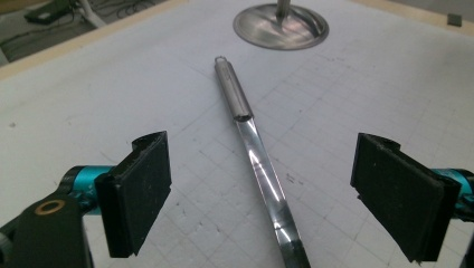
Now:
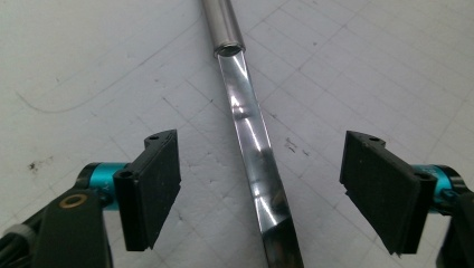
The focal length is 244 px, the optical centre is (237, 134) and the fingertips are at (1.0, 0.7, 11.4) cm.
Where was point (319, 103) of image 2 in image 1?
[307, 149]
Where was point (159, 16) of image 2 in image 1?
[193, 98]
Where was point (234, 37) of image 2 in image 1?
[245, 109]
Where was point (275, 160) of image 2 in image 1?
[281, 189]
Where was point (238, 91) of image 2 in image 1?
[252, 143]
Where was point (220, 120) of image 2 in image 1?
[240, 163]
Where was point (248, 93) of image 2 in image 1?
[259, 144]
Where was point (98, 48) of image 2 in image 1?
[153, 120]
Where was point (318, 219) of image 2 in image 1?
[318, 236]
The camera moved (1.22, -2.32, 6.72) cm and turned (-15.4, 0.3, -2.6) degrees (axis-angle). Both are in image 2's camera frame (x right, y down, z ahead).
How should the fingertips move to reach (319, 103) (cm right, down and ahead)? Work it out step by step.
In image 1: (307, 149)
Lens distortion: small, but the parallax is too slight for a reliable depth
Depth by eye ≈ 15.6 cm
Right of the camera = (x - centre x) * depth / focal length = (319 - 237) * 15.6 / 244 = 5.2 cm
Down from the camera = (y - centre y) * depth / focal length = (103 - 134) * 15.6 / 244 = -2.0 cm
From the fingertips = (right, down, depth) - fingertips = (5.2, -2.0, 15.6) - (1.0, 0.7, 11.4) = (4.2, -2.7, 4.2) cm
Is that point where the fingertips would close? no
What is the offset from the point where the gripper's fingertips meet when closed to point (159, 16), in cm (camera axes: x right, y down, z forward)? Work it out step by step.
In image 1: (193, 98)
Lens distortion: small
With the camera's turn undone = (193, 98) rotated by (15.4, -0.3, 2.6) degrees = (191, 24)
Disparity in x = 191 - 159 = 32 px
Pixels from centre = 191 - 237 = -46 px
Depth = (focal length * move right - pixels from centre * move ahead) / disparity = (244 * 1.22 - (-46) * 6.72) / 32 = (297.68 - (-309.12)) / 32 = 606.8 / 32 = 19.0 cm
Right of the camera = (x - centre x) * depth / focal length = (159 - 237) * 19.0 / 244 = -6.1 cm
Down from the camera = (y - centre y) * depth / focal length = (16 - 134) * 19.0 / 244 = -9.2 cm
From the fingertips = (right, down, depth) - fingertips = (-6.1, -9.2, 19.0) - (1.0, 0.7, 11.4) = (-7.1, -9.9, 7.6) cm
Is that point where the fingertips would close? no
